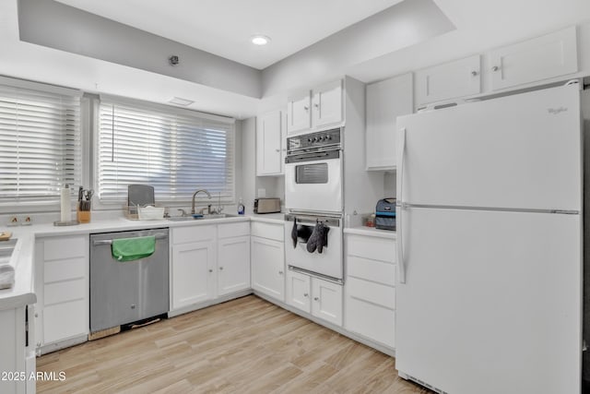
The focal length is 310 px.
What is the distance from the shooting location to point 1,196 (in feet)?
8.59

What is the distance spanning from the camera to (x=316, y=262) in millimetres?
2801

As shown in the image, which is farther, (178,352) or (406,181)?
(178,352)

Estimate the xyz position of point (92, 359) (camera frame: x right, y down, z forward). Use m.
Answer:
(-1.46, 1.17, 2.26)

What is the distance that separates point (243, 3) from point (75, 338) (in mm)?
2803

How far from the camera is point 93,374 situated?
6.81 ft

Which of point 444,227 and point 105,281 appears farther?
point 105,281

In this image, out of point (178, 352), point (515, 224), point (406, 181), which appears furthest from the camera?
point (178, 352)

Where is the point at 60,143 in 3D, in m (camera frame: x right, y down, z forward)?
(-2.17, -0.49, 2.88)

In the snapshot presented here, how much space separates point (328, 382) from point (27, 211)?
286cm

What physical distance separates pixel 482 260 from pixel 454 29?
4.37ft

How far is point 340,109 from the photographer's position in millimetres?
2617

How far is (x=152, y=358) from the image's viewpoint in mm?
2268

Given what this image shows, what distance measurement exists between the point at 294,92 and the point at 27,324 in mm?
2607

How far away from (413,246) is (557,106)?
997 millimetres

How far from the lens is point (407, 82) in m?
2.46

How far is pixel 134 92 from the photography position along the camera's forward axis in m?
3.03

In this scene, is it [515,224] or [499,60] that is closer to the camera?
[515,224]

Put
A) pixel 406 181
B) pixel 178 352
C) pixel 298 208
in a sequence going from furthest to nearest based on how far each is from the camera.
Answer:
pixel 298 208 → pixel 178 352 → pixel 406 181

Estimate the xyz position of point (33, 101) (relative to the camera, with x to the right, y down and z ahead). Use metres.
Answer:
(-2.30, -0.84, 2.74)

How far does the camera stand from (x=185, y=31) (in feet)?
8.16

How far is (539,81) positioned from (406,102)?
0.84m

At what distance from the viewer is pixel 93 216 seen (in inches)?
120
